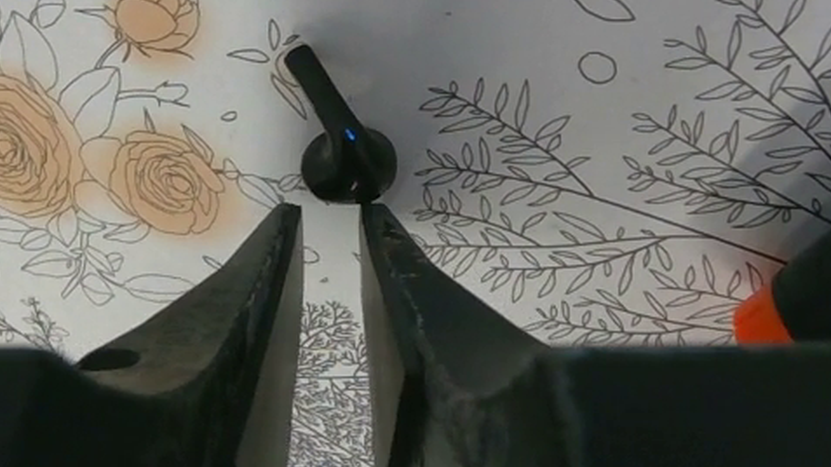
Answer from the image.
aim check on the black earbud, tolerance 2.2 cm
Answer:
Yes
Depth to the black earbud, please. [cm] A rough figure will do.
Answer:
15 cm
